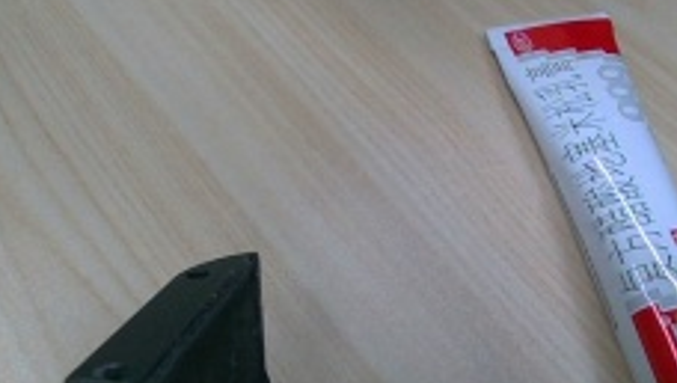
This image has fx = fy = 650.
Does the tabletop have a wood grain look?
Yes, it does

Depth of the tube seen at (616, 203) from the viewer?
13.3 cm

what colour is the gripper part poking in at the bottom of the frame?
Black

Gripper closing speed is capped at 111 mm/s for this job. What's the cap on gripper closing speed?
The gripper closing speed is capped at 111 mm/s.

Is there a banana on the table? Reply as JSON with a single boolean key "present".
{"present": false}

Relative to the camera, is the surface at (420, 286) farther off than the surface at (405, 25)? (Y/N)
N

